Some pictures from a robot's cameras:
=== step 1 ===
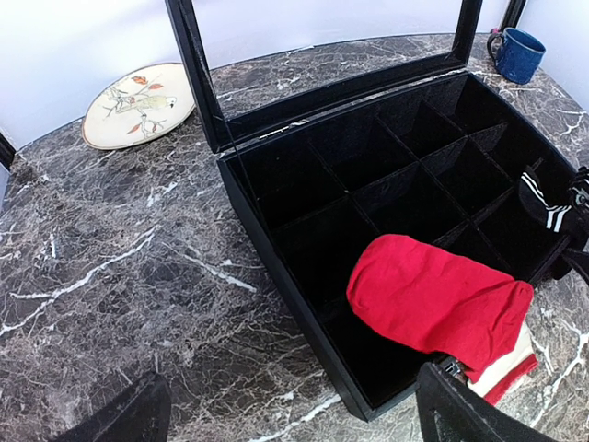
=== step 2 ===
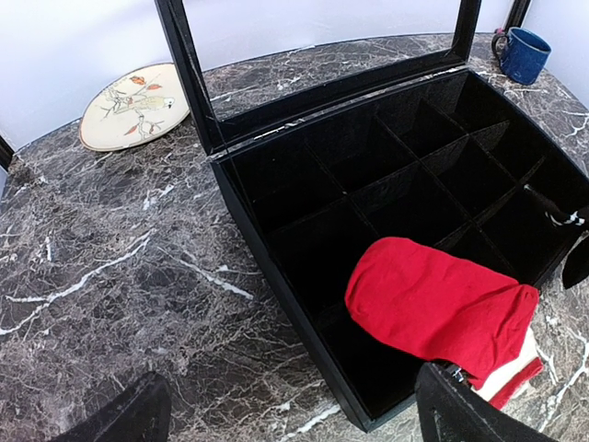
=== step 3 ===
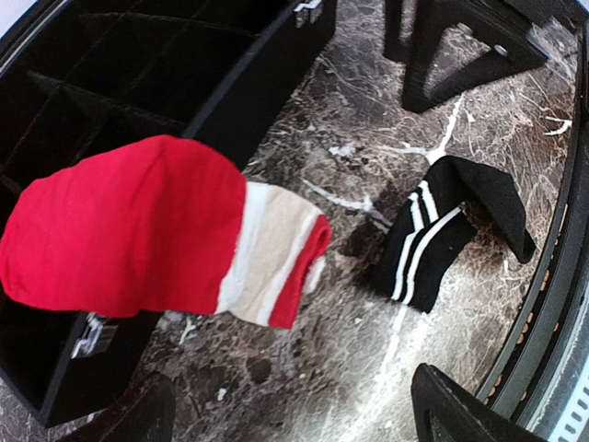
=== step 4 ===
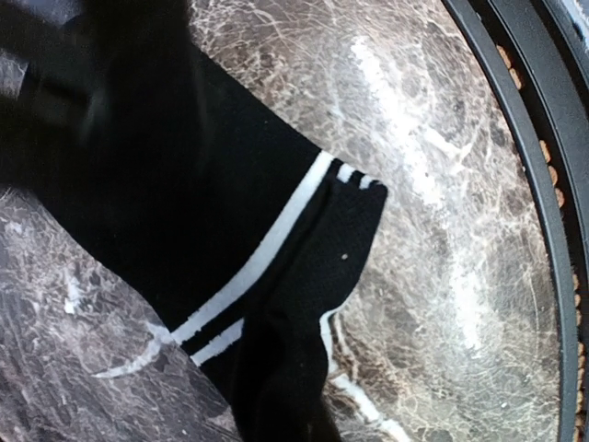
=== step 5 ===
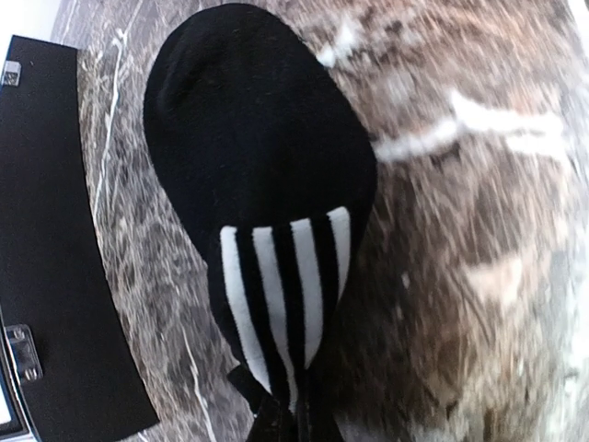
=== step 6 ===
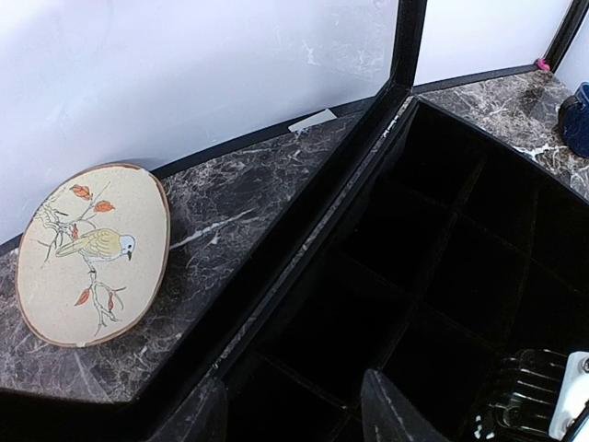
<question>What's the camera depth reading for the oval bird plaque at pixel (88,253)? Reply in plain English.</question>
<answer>0.28 m, roughly.</answer>
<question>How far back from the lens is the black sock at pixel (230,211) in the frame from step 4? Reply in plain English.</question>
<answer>About 0.09 m.</answer>
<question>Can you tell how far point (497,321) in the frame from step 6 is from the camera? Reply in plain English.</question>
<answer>Point (497,321) in the frame from step 6 sits about 0.23 m away.</answer>
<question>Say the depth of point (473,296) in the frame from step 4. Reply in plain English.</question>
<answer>Somewhere near 0.09 m.</answer>
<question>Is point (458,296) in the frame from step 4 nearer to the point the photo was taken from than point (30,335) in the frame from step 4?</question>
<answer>yep</answer>
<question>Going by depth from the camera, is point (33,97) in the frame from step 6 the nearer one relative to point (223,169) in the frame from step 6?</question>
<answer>yep</answer>
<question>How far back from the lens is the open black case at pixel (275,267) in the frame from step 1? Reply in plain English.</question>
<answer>0.24 m.</answer>
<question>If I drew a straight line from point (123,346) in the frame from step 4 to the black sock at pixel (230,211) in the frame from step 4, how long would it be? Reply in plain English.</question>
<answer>Roughly 0.07 m in a straight line.</answer>
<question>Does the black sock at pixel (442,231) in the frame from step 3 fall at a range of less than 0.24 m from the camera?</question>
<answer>yep</answer>
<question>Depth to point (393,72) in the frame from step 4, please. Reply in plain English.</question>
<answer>Looks like 0.08 m.</answer>
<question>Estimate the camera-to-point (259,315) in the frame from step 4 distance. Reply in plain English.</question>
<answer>Estimated at 0.09 m.</answer>
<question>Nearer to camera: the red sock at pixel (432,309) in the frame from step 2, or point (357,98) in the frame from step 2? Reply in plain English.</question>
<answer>The red sock at pixel (432,309) in the frame from step 2 is closer.</answer>
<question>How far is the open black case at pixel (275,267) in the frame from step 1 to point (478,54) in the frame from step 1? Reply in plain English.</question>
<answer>About 0.62 m apart.</answer>
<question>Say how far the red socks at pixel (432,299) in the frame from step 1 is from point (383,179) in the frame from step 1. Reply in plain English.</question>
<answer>They're about 0.12 m apart.</answer>
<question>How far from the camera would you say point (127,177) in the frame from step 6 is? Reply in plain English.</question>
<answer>I'd say 0.31 m.</answer>
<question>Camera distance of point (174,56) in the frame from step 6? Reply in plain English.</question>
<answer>Depth: 0.25 m.</answer>
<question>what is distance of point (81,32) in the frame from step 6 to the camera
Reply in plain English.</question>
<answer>0.19 m or so.</answer>
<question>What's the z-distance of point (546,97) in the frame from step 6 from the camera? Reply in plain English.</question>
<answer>About 0.39 m from the camera.</answer>
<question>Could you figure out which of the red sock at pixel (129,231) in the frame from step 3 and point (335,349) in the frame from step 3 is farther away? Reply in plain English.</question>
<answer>The farther one is point (335,349) in the frame from step 3.</answer>
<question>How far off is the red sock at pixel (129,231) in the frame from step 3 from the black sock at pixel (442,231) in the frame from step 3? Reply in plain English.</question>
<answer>That's roughly 0.18 m.</answer>
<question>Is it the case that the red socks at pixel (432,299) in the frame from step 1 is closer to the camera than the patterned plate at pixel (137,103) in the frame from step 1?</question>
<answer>yep</answer>
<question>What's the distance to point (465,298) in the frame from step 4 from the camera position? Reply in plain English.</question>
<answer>Depth: 0.09 m.</answer>
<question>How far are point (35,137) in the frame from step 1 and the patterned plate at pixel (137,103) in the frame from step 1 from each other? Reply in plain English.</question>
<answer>Best guess: 0.25 m.</answer>
